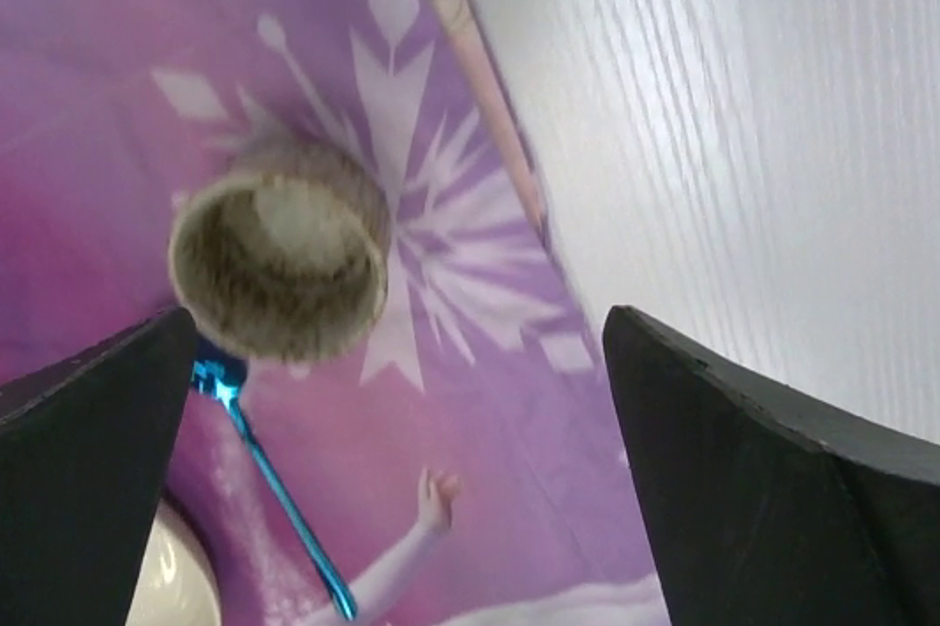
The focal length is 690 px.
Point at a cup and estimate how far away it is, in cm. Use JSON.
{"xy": [277, 251], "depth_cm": 25.7}
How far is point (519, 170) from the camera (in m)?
0.238
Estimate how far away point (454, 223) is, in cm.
24.8
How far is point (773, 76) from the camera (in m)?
0.217
